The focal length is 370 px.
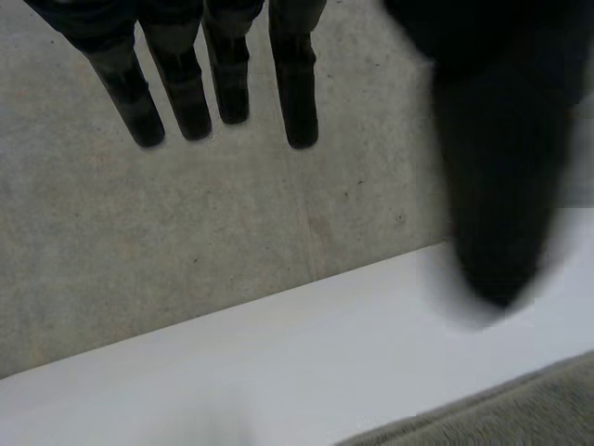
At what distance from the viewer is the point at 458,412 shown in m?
0.273

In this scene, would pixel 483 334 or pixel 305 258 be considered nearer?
pixel 483 334

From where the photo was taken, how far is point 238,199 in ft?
2.159

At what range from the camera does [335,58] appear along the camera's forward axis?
2.299 feet

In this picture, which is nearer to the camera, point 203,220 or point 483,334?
point 483,334

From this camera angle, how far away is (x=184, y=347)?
0.517 metres

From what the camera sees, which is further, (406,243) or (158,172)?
(406,243)

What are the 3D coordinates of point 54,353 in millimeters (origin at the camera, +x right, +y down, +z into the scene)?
(-390, 204, 578)

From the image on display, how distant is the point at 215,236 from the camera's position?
25.53 inches

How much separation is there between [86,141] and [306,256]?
1.389ft

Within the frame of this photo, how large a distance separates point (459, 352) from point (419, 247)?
1.492 ft

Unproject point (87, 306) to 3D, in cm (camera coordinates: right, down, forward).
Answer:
(-34.3, 13.0, 58.9)

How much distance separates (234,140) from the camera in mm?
649

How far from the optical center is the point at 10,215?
54.8 cm

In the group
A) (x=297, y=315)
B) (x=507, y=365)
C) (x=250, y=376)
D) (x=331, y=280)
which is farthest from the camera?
(x=331, y=280)

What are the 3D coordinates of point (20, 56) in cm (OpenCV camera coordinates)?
(-41.4, -25.4, 54.0)

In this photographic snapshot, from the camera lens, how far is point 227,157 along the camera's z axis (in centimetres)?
64.7

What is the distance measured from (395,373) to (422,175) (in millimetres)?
532

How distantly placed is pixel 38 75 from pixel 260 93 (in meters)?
0.344

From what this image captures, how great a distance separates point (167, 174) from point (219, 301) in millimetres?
241

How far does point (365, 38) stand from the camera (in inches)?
28.27

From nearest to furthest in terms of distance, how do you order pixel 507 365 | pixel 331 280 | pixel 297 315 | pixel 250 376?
pixel 507 365 → pixel 250 376 → pixel 297 315 → pixel 331 280

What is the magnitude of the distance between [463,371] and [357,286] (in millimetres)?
307
